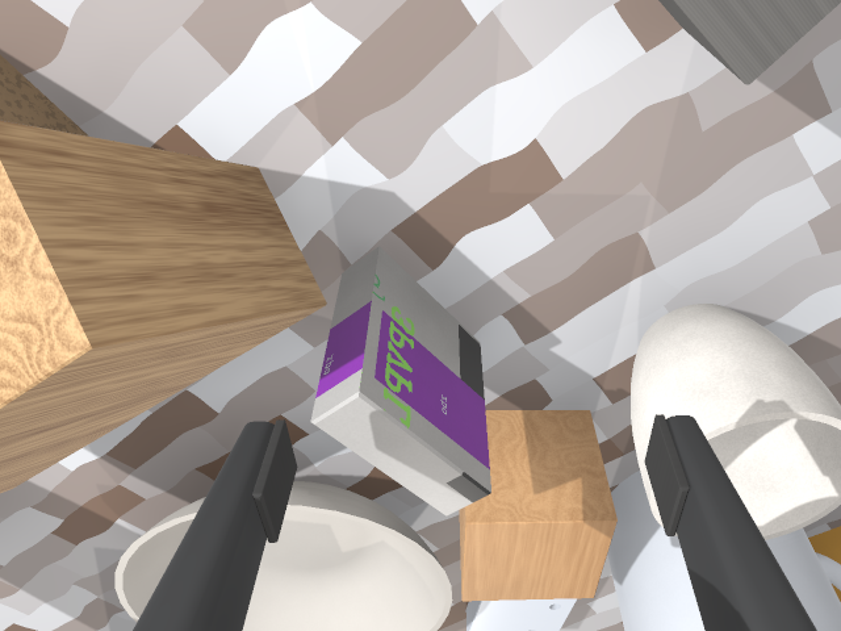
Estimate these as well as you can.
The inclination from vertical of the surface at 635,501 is 0°.
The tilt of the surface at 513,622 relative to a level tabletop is 0°.
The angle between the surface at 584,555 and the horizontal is 0°.
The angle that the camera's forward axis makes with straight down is 38°.
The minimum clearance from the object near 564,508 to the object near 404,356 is 2.7 cm.
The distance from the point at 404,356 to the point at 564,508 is 8.9 cm.
